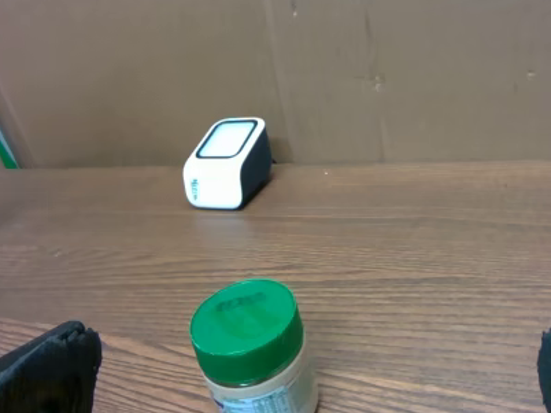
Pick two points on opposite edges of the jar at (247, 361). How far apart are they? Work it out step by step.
True size ≈ 6.0 cm
Opposite edges: (203, 372), (306, 347)
Apparent size = √((306 − 203)² + (372 − 347)²) = 106 px
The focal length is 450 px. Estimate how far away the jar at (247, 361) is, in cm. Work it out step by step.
Depth = focal length × true size ÷ apparent size = 450 × 6.0 ÷ 106 = 25.5 cm
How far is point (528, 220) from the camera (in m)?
0.457
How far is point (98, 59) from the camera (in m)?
0.753
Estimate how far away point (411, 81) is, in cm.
59.0
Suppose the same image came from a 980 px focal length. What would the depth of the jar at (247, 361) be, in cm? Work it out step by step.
Depth = focal length × true size ÷ apparent size = 980 × 6.0 ÷ 106 = 55.5 cm
